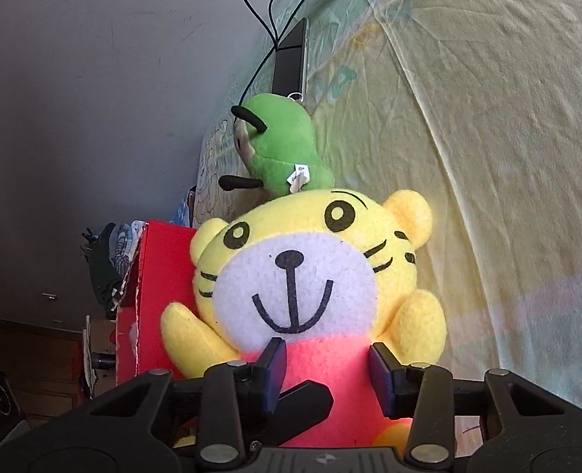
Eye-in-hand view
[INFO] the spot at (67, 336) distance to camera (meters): 2.367
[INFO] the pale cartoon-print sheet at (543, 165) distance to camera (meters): 0.140
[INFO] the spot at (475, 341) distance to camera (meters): 0.156
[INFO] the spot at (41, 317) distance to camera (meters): 2.048
